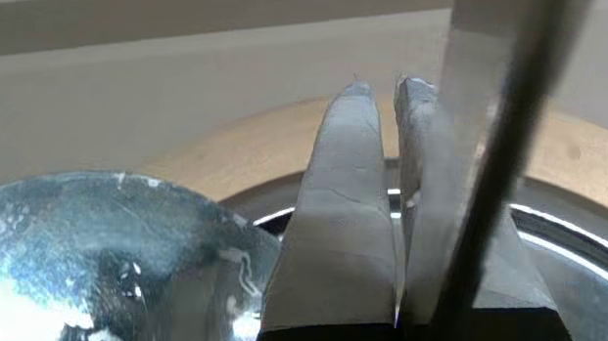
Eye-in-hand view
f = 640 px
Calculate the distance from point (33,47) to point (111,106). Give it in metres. 0.041
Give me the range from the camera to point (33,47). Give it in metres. 0.245
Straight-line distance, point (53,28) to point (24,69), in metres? 0.020
